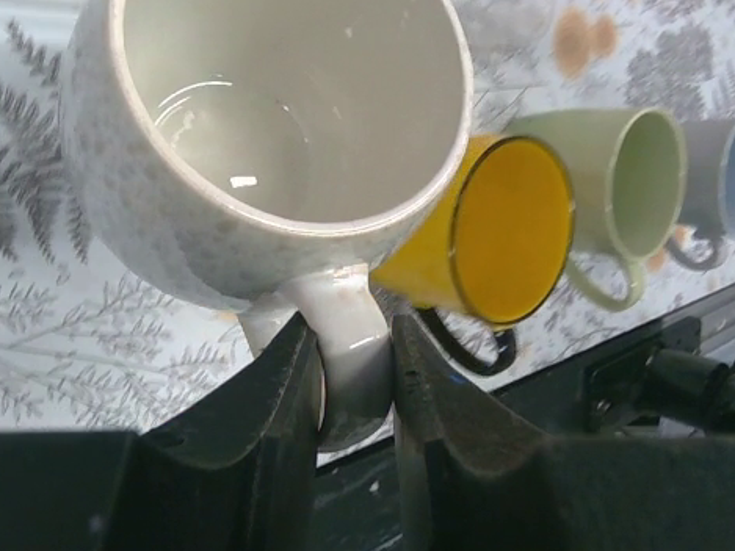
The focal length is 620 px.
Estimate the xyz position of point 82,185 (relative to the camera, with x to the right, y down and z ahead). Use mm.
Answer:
(-59, -19, 126)

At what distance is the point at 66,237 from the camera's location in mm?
240

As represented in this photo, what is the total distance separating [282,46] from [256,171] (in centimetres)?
3.6

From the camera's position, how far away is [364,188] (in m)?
0.16

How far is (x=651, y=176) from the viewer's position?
37.6cm

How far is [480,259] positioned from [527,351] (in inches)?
5.58

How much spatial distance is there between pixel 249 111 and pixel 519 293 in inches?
7.07

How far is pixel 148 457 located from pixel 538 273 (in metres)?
0.29

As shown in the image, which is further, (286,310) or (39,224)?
(39,224)

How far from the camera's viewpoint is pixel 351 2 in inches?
5.81

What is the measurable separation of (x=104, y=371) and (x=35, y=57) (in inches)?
5.04

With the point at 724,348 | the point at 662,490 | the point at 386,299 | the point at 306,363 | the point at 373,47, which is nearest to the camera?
the point at 662,490

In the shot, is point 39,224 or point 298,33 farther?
point 39,224

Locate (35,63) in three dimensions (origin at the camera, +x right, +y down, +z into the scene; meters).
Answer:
(-0.124, -0.079, 0.222)

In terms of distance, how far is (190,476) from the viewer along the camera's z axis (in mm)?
42

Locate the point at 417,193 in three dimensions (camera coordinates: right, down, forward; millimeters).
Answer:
(11, -17, 129)

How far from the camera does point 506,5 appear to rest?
14.77 inches

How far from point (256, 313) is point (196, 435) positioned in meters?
0.07

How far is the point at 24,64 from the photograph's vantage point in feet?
0.72

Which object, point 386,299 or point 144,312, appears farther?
point 386,299

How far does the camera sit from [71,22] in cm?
22.7

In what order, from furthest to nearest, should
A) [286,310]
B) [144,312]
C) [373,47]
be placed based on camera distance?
[144,312] → [373,47] → [286,310]

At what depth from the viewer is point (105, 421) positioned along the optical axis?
0.26 meters
